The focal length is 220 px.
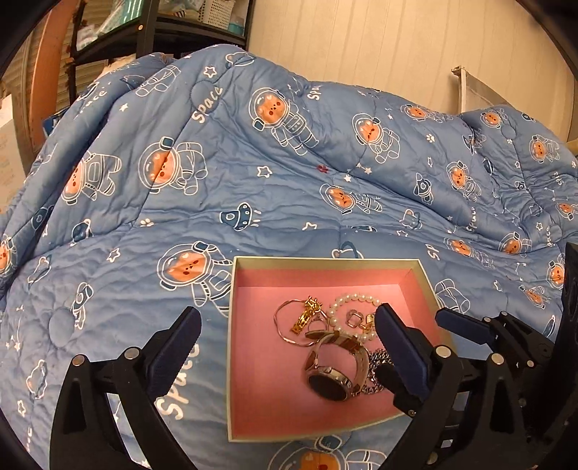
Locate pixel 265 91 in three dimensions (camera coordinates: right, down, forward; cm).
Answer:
(-3.7, -24.7, 29.7)

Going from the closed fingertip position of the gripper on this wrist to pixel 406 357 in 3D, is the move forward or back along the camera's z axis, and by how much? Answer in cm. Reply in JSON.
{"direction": "back", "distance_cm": 5.7}

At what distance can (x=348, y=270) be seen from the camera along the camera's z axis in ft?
0.716

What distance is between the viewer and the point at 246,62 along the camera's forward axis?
10.78 inches

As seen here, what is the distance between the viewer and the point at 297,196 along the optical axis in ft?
1.138

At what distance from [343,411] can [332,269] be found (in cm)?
13.7

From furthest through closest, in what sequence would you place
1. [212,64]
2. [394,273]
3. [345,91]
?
[345,91]
[212,64]
[394,273]

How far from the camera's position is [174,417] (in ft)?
0.387

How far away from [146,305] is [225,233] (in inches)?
5.42

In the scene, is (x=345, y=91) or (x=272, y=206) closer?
(x=272, y=206)

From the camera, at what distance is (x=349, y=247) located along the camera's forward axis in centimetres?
26.6

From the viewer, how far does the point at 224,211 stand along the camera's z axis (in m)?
0.313

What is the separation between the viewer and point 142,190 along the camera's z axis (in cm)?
26.1

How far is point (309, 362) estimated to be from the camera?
164mm

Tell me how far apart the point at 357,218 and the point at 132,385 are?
357 mm

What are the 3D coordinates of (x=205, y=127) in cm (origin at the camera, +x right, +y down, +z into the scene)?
(-12.4, -17.5, 28.4)

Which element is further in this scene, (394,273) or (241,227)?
(241,227)

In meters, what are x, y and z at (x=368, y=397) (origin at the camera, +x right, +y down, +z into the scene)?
(0.073, 0.140, 0.157)

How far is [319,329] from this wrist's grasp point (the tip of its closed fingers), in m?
0.072

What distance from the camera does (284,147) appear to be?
351 millimetres

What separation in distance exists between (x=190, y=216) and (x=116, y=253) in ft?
0.391

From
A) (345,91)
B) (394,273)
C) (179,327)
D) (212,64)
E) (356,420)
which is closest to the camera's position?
(179,327)

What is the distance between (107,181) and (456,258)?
0.538m

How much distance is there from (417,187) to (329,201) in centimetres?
19.2

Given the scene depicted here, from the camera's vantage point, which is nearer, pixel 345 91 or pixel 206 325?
pixel 206 325

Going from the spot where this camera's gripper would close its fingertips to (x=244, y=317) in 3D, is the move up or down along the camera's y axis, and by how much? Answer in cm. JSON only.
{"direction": "down", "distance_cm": 3.5}

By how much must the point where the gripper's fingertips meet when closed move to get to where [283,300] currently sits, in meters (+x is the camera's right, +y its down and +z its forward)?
(-0.004, 0.023, 0.088)
